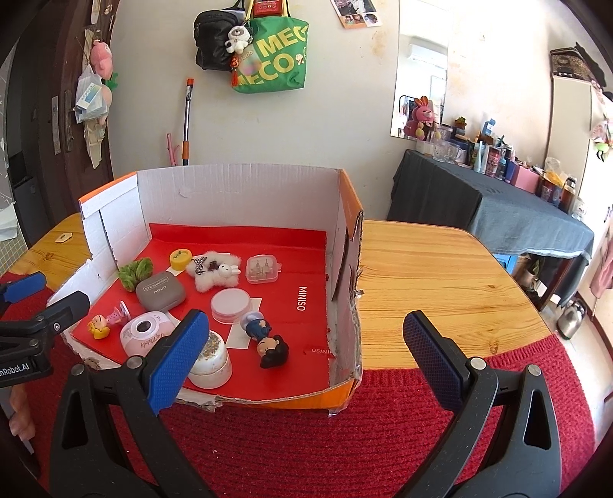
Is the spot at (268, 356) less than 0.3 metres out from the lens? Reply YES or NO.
YES
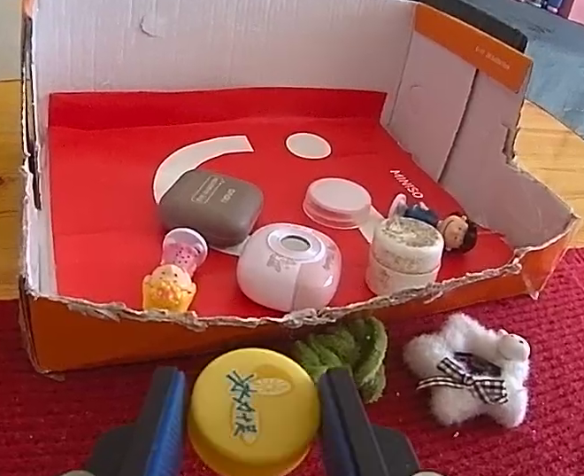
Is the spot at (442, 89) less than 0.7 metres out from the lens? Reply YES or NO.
YES
